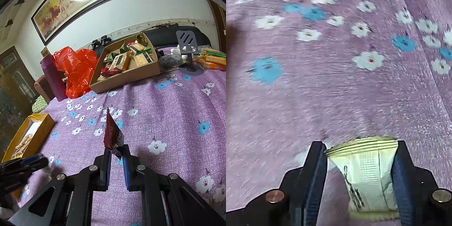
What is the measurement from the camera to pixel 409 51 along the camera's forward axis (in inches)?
8.81

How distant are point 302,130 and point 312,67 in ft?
0.192

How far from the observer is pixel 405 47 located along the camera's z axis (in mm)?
226

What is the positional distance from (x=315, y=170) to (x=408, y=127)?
4.01 inches

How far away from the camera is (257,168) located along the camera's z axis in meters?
0.152

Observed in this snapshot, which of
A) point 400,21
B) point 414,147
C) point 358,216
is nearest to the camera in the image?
point 358,216

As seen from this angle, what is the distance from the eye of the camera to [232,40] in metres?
0.207

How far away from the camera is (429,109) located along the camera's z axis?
0.192 m

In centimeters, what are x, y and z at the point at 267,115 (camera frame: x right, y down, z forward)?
(-5.0, 0.2, 17.3)

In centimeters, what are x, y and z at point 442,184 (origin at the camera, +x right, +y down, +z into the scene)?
(7.0, 5.1, 15.9)

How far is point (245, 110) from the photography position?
17.3 cm

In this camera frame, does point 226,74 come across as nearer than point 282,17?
Yes

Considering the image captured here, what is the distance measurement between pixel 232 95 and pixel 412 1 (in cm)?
22.2

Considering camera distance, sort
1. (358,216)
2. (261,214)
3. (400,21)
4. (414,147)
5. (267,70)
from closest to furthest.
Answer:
(261,214)
(358,216)
(414,147)
(267,70)
(400,21)

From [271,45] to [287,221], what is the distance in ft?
0.550

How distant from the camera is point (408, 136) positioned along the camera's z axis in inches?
6.98

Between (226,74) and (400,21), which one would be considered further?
(400,21)

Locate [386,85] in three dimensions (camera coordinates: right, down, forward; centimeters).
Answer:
(3.8, -2.2, 20.0)

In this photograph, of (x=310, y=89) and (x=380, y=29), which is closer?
(x=310, y=89)

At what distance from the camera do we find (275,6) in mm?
239

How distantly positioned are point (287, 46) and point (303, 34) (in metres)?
0.021

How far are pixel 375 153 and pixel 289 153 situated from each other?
66mm

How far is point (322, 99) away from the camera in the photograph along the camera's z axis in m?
0.186
